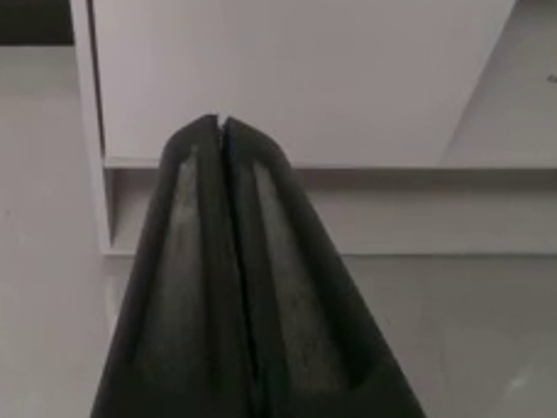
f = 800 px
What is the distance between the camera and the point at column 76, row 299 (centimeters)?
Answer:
70.9 cm.
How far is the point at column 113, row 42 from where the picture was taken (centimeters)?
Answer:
50.3 cm.
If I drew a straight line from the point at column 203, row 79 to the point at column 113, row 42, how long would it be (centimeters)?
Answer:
7.0 cm.
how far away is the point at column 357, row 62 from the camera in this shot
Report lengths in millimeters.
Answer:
545 mm.
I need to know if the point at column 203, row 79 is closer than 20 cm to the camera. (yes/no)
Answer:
No.
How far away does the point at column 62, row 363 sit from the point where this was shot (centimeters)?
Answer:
67.7 cm.
